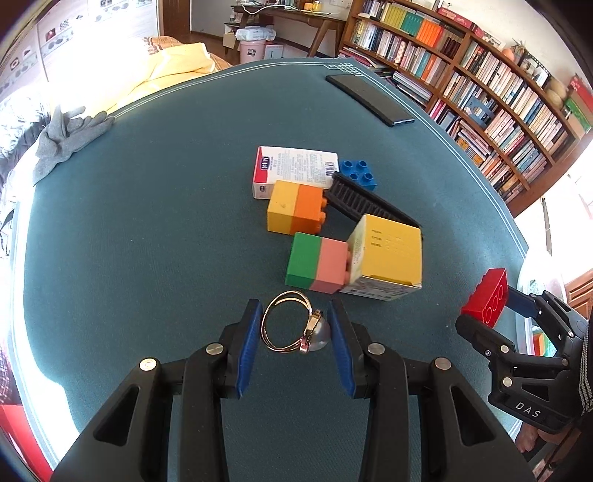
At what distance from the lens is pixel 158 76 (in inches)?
15.17

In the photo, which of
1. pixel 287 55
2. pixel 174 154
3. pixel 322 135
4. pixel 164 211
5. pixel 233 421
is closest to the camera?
pixel 233 421

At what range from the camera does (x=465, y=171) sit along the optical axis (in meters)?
0.277

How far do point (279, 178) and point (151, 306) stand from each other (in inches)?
5.82

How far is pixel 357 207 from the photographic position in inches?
7.00

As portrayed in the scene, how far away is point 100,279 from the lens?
0.152 metres

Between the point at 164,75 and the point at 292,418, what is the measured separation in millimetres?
715

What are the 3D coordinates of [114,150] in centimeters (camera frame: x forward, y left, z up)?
(21.5, 23.9, 13.0)

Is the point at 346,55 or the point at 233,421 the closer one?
the point at 233,421

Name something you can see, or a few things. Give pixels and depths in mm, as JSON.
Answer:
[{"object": "pearl", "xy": [295, 326], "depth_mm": 160}, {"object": "yellow carton", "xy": [386, 256], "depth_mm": 133}]

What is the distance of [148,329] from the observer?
0.144 m

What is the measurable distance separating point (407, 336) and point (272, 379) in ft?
0.372

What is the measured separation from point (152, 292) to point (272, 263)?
10.3cm

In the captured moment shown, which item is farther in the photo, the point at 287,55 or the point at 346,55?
the point at 287,55

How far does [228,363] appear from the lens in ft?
0.235

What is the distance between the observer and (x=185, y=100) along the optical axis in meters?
0.267

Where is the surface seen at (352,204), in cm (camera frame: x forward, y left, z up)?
(17.7, -4.8, 3.5)

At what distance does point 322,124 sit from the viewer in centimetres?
26.1
